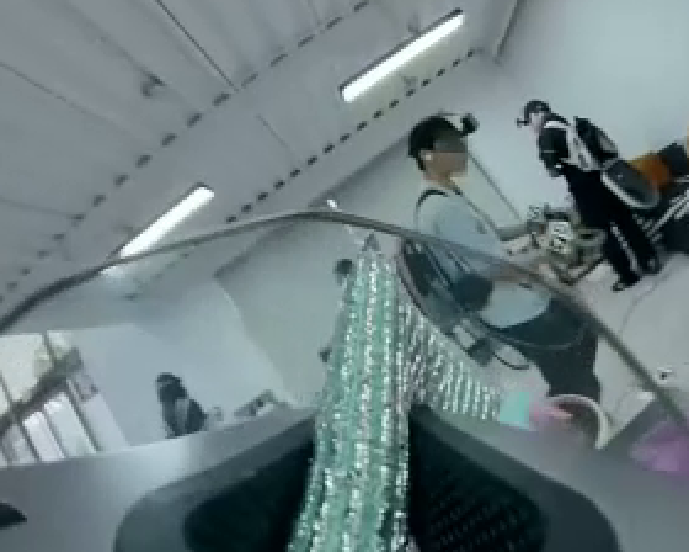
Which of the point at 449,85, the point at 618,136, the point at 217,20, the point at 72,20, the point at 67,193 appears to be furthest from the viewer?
the point at 449,85

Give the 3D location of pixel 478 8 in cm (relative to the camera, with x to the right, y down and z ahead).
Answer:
(135.1, -274.2, 307.2)

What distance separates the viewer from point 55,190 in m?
2.202

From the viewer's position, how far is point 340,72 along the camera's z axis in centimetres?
295.6

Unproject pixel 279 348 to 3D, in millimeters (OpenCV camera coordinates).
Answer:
(-812, 906, 4618)

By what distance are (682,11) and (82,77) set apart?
3798 mm

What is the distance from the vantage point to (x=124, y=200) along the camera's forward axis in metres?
2.646

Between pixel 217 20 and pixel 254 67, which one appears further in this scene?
pixel 254 67

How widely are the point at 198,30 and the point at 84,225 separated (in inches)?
72.19

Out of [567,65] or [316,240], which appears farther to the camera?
[316,240]

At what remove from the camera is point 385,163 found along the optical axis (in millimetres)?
4365

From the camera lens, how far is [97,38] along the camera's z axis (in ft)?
4.770

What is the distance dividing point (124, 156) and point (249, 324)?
8.970ft

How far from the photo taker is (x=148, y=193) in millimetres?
2616

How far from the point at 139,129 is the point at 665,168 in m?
4.276

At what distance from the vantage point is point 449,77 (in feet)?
13.284

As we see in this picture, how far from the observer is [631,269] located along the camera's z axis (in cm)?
242.7

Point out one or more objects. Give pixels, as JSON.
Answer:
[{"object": "green glittery scrub cloth", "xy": [362, 432]}]
